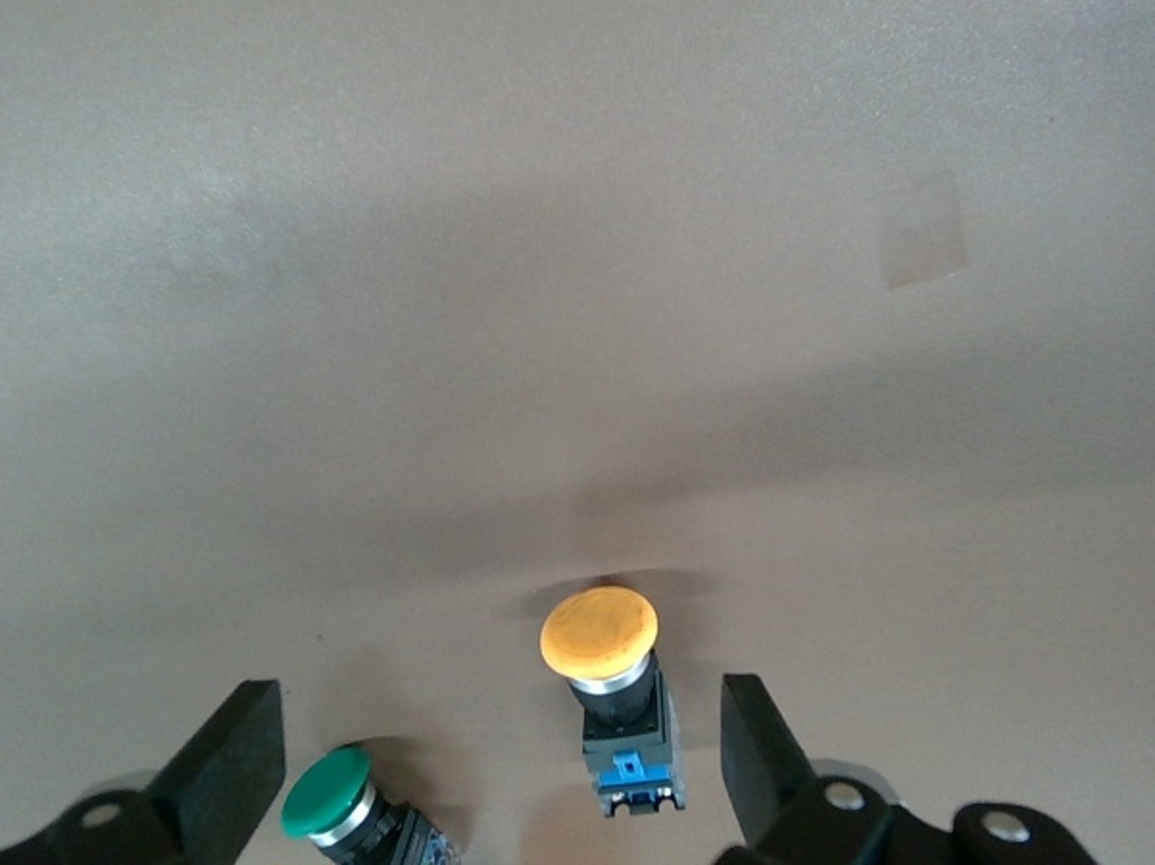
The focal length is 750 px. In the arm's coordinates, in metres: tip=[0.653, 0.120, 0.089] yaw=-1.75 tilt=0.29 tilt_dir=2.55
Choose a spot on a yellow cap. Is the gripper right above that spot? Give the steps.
Yellow cap: at (596, 635)
Going straight down, the gripper lands at: (556, 494)
Offset right in the image ≈ 0.015 m
Offset up in the image ≈ -0.036 m
Image right, in the arm's axes = (cos(yaw), sin(yaw)) = (cos(-1.75), sin(-1.75)) = (-0.178, -0.984)
Image up, in the arm's axes = (-sin(yaw), cos(yaw)) = (0.984, -0.178)
Move = offset right * image right + offset up * image up = 0.015 * (-0.178, -0.984) + (-0.036) * (0.984, -0.178) = (-0.038, -0.008) m
Target = tip + move = (0.653, 0.120) + (-0.038, -0.008) = (0.615, 0.112) m
Distance to move = sqrt((-0.038)^2 + (-0.008)^2) = 0.039 m
Lined up (within 0.02 m)? 0.039 >= 0.02, so no
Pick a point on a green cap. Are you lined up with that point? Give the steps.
Green cap: at (319, 802)
Going straight down, the gripper lands at: (556, 494)
Offset right in the image ≈ -0.091 m
Offset up in the image ≈ -0.120 m
Image right, in the arm's axes = (cos(yaw), sin(yaw)) = (cos(-1.75), sin(-1.75)) = (-0.178, -0.984)
Image up, in the arm's axes = (-sin(yaw), cos(yaw)) = (0.984, -0.178)
Move = offset right * image right + offset up * image up = -0.091 * (-0.178, -0.984) + (-0.120) * (0.984, -0.178) = (-0.102, 0.111) m
Target = tip + move = (0.653, 0.120) + (-0.102, 0.111) = (0.551, 0.231) m
Distance to move = sqrt((-0.102)^2 + 0.111^2) = 0.151 m
Lined up (within 0.02 m)? 0.151 >= 0.02, so no
